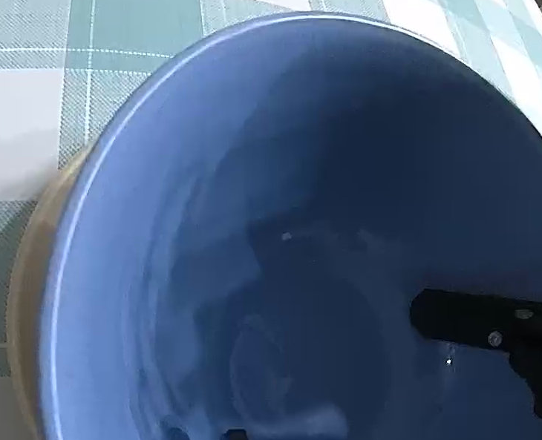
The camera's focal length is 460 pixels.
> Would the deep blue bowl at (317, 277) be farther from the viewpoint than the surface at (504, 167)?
yes
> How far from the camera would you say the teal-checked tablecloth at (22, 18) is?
Roughly 201 mm.
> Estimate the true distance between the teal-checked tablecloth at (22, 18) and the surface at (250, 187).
~171 mm
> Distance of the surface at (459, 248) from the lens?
About 153 mm.
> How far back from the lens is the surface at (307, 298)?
I'd estimate 153 mm.
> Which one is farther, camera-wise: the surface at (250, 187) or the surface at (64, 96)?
The surface at (64, 96) is the farther one.
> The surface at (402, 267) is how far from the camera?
Roughly 161 mm from the viewpoint.
